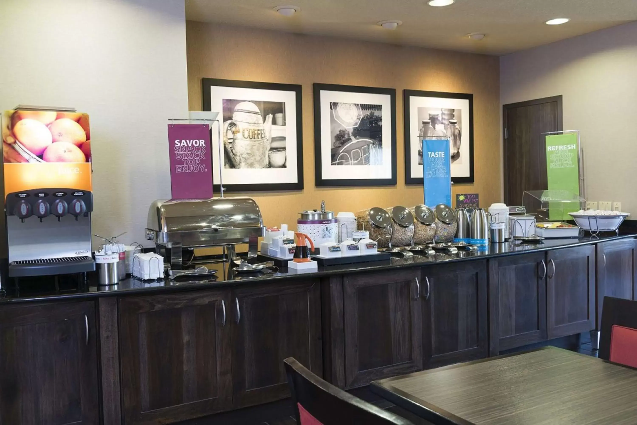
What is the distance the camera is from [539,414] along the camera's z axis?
53.3 inches

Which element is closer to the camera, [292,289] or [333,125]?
[292,289]

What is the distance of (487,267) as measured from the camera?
3.66m

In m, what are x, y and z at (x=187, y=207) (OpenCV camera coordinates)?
(-0.77, -0.03, 3.19)

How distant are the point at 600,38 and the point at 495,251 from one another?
9.48 feet

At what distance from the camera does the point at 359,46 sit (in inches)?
217

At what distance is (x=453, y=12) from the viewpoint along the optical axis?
180 inches

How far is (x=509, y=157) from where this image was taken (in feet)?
21.0

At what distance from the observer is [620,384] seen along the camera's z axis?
1.55 metres

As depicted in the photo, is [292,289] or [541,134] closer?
[292,289]

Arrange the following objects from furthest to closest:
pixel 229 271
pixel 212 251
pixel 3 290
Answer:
1. pixel 212 251
2. pixel 229 271
3. pixel 3 290

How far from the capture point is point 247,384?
9.69ft

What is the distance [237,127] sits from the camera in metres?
4.90

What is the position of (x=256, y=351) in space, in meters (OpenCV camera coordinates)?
(-0.34, 0.77, 2.97)

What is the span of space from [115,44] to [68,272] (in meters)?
1.68

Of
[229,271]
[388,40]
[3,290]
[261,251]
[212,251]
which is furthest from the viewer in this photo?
[388,40]

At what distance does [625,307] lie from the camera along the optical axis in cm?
193

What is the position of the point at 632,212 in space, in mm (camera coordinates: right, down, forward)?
(2910, -3, 5020)

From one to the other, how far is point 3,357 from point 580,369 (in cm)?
242

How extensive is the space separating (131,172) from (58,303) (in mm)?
1275

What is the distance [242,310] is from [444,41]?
395cm

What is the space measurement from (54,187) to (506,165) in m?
5.12

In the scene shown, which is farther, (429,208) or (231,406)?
(429,208)
